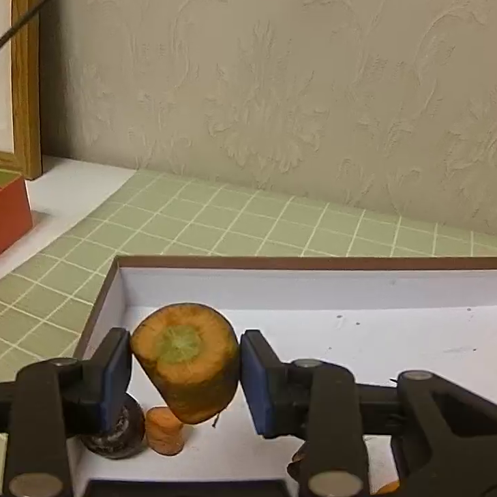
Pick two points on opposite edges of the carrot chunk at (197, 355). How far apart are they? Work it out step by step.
Actual span ~ 2.8 cm
Edge pixels: (153, 385), (234, 331)
Span in pixels = sqrt((234 - 153)**2 + (385 - 331)**2) = 97 px
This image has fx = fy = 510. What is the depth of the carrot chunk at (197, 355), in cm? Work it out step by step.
Distance = focal length * actual span / span in pixels = 510 * 2.8 / 97 = 14.7 cm
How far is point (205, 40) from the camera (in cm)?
52.6
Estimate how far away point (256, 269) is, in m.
0.36
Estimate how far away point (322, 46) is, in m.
0.47
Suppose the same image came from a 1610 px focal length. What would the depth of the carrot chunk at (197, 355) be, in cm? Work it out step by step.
Distance = focal length * actual span / span in pixels = 1610 * 2.8 / 97 = 46.5 cm
